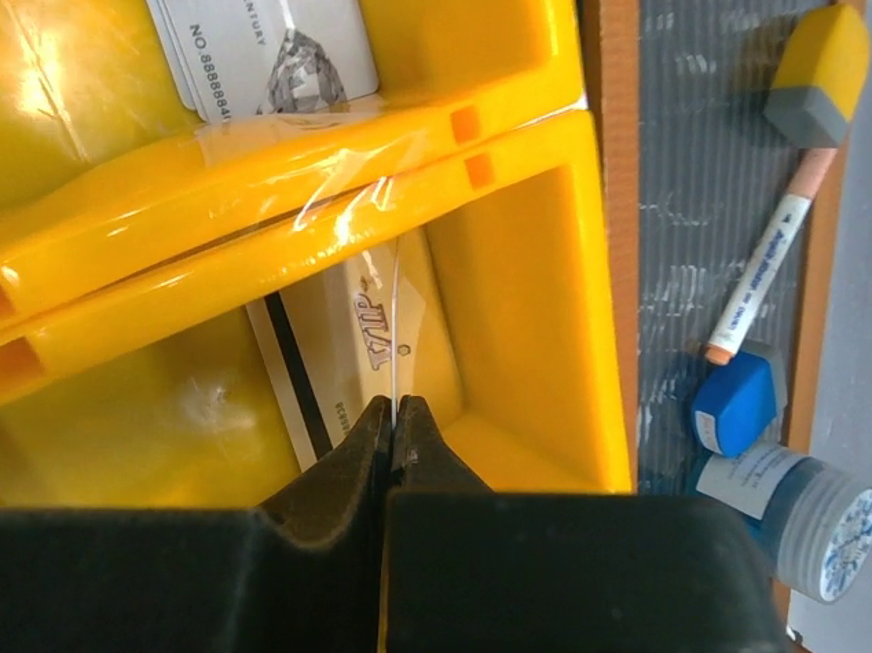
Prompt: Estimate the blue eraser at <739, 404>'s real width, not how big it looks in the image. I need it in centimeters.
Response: 5.9 centimeters

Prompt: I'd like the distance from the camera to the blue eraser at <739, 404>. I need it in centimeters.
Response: 29.1 centimeters

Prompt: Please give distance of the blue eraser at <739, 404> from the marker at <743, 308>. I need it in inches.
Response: 1.9 inches

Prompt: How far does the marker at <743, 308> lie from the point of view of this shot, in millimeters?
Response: 292 millimeters

